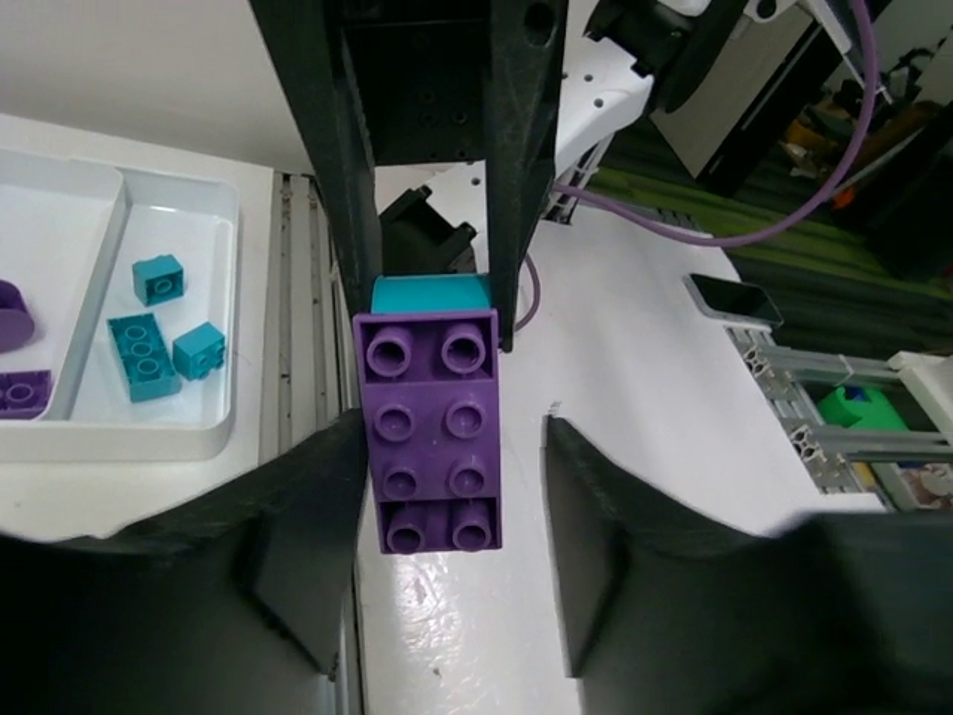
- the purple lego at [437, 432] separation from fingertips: 0.013 meters
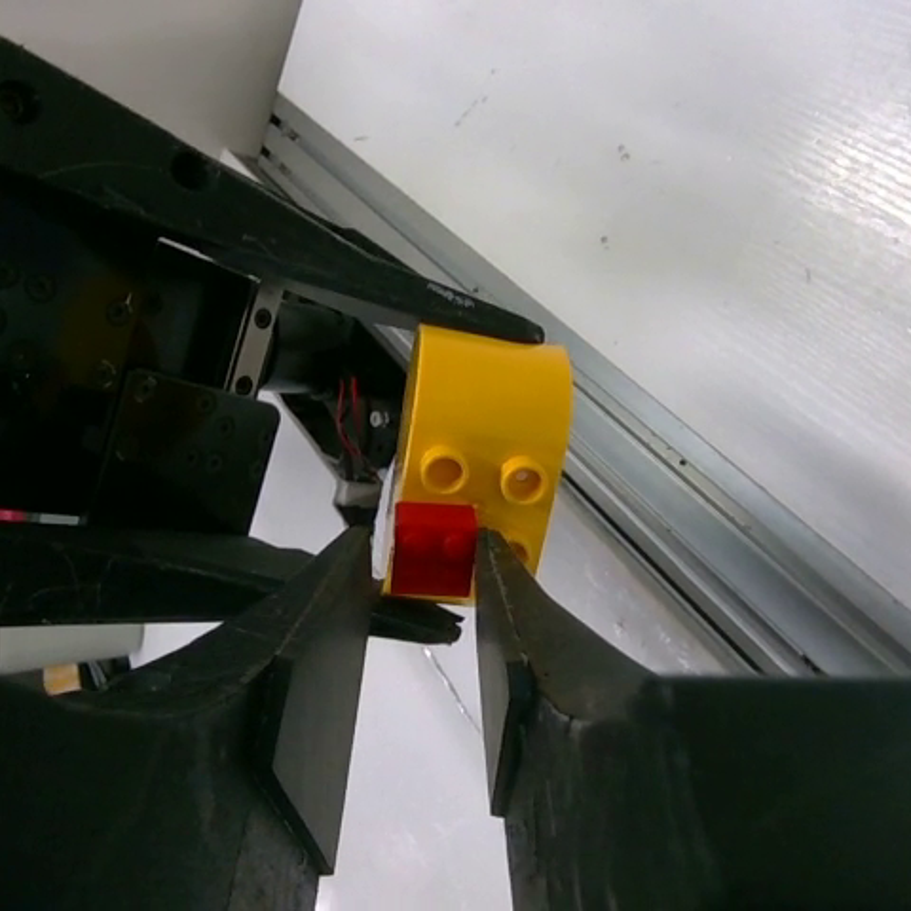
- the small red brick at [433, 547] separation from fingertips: 0.007 meters
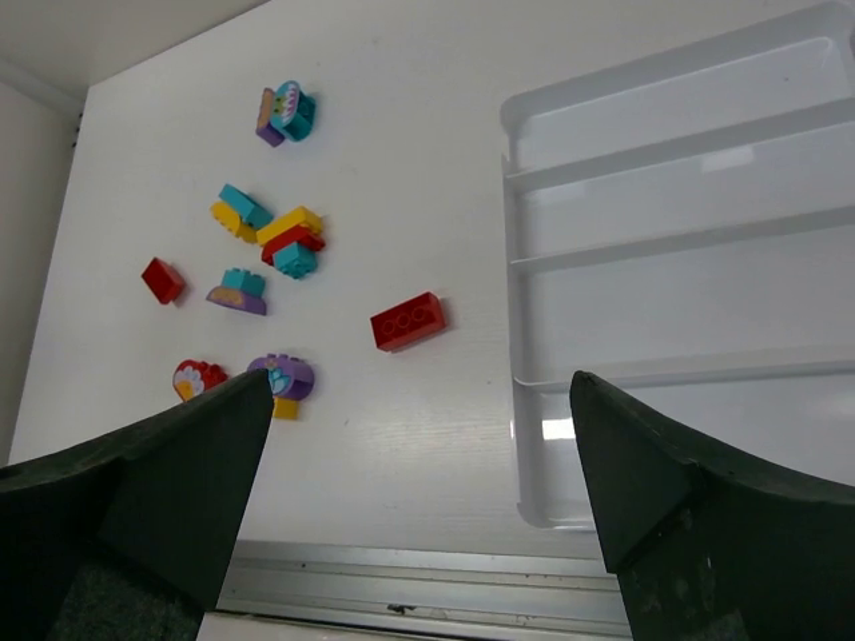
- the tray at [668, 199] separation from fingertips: 0.349 meters
